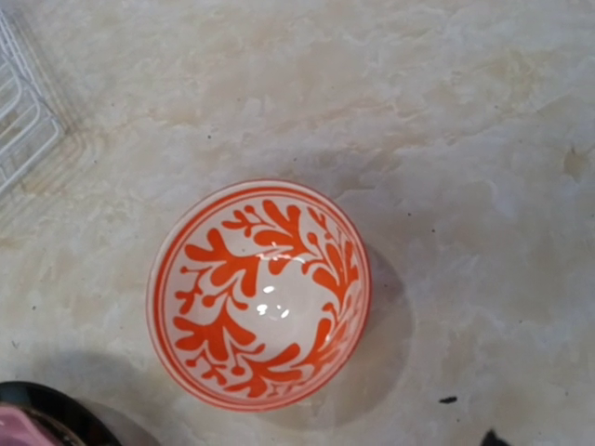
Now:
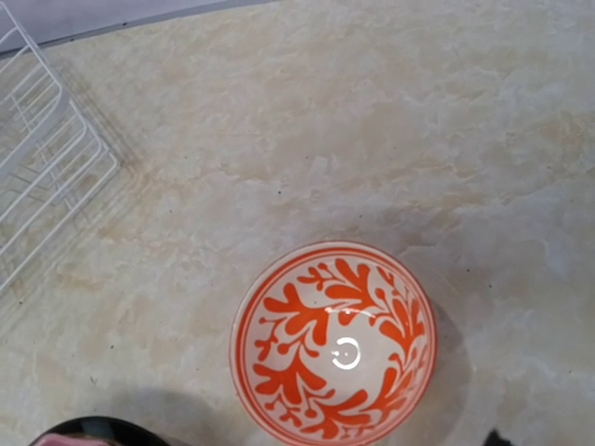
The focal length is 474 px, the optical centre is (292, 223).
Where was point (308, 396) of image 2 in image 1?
[235, 352]
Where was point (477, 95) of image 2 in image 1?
[421, 33]
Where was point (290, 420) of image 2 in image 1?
[214, 378]
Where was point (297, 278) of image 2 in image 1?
[222, 222]
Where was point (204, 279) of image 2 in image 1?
[128, 231]
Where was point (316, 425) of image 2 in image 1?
[243, 382]
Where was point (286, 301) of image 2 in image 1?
[211, 249]
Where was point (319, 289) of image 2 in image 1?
[247, 235]
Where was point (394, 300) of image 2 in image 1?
[327, 245]
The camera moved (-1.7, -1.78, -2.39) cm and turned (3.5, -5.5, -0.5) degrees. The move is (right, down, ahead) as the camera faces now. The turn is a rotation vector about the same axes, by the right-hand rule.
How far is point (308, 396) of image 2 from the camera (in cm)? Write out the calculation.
Match in image 1: (235, 352)
Lens distortion: too large to triangulate
Estimated depth ≈ 27.3 cm
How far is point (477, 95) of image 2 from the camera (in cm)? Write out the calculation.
Match in image 1: (421, 33)
Lens distortion: too large to triangulate
Estimated depth ≈ 34.4 cm
